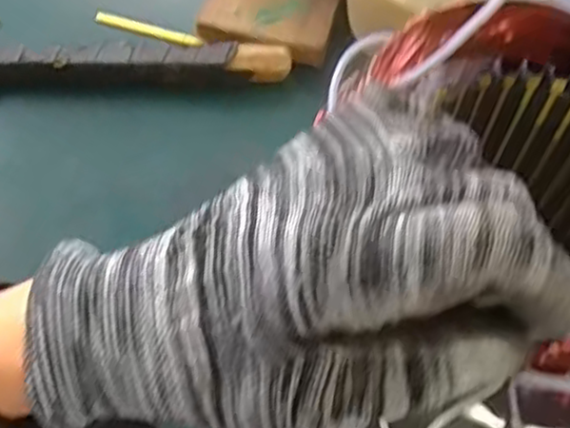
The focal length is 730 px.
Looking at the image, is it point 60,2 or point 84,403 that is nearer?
point 84,403

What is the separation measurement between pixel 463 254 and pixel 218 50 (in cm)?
31.4

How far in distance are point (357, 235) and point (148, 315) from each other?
0.200 feet

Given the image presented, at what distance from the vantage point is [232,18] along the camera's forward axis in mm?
459

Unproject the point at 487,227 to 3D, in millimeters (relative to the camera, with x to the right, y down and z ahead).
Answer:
(44, 3, 160)

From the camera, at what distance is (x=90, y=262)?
0.218 meters

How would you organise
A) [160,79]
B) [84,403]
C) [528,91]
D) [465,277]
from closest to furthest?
[465,277], [84,403], [528,91], [160,79]

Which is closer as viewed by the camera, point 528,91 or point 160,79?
point 528,91

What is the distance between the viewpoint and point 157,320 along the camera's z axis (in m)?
0.189

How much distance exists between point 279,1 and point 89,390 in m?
0.326

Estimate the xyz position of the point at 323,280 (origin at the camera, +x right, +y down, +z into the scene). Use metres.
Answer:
(0.009, 0.015, 0.169)

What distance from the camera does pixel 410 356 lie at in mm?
182

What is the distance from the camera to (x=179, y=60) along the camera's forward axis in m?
0.440

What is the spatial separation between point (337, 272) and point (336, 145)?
47 mm

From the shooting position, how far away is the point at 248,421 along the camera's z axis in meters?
0.187

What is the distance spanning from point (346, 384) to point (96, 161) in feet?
1.015

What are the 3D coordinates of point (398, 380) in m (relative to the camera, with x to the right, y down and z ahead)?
(0.028, 0.041, 0.180)

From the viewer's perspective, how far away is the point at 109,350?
0.195m

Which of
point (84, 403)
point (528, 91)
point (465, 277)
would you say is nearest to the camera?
point (465, 277)

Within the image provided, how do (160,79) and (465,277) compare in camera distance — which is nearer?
(465,277)

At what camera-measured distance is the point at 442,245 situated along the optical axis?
16.2cm

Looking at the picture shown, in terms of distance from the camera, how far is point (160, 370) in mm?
189

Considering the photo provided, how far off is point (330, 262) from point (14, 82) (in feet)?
1.112
